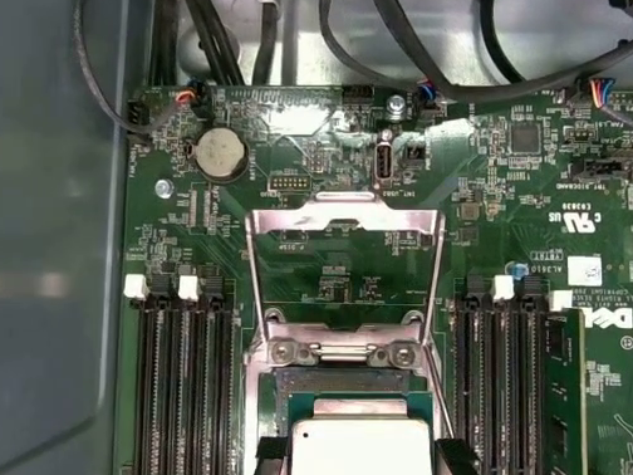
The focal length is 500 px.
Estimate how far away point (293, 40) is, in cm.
22.4
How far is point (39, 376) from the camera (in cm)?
15.3
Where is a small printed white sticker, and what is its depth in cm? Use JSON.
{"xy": [584, 269], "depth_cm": 19.4}
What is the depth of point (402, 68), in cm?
21.9
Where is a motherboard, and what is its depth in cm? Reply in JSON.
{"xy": [513, 263], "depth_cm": 19.6}
